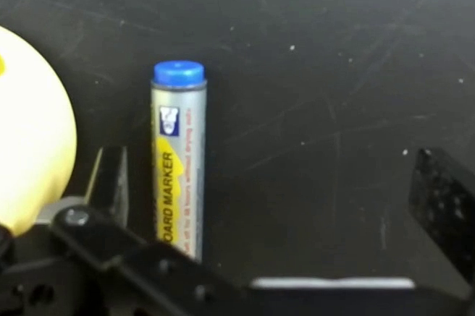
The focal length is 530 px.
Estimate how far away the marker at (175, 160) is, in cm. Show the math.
Real size: about 1.8 cm
Edge pixels: (153, 160), (204, 160)
Size in pixels = 204 - 153 = 51 px
Distance = focal length * real size / size in pixels = 530 * 1.8 / 51 = 18.7 cm
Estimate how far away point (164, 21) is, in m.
0.19
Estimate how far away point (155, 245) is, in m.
0.10
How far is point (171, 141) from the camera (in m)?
0.18
